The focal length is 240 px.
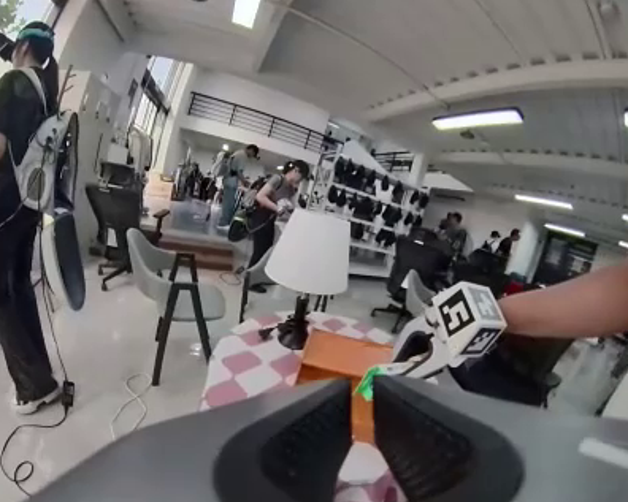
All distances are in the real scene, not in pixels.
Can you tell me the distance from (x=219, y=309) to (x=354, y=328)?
0.83 m

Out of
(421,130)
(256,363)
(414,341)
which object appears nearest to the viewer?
(414,341)

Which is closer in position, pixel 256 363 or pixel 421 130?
pixel 256 363

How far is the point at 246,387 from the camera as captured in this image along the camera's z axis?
0.46 metres

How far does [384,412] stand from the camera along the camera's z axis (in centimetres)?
9.3

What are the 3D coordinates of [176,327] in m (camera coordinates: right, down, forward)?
(-1.026, 0.546, 1.641)

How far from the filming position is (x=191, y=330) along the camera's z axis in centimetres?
166.2

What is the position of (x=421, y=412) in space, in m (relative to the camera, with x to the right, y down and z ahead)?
(0.037, 0.059, 0.070)

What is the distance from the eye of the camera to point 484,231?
4069 millimetres

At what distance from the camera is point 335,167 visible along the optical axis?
3.15m

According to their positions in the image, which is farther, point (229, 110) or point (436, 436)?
point (229, 110)

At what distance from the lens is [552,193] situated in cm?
313.1

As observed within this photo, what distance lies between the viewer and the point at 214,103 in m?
4.75

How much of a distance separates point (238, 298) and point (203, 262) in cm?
96.4

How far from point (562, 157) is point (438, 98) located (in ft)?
7.13

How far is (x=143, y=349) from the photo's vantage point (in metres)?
1.32

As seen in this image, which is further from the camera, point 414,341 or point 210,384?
point 210,384

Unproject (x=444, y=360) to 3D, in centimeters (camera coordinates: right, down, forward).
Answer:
(18.6, 16.0, 29.3)

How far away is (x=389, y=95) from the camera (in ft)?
9.66

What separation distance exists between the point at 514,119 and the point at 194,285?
9.865 feet

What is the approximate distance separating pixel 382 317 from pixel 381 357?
224.2 cm

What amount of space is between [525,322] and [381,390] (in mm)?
330

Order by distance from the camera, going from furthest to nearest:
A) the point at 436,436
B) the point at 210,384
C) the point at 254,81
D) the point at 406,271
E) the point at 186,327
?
the point at 254,81
the point at 406,271
the point at 186,327
the point at 210,384
the point at 436,436
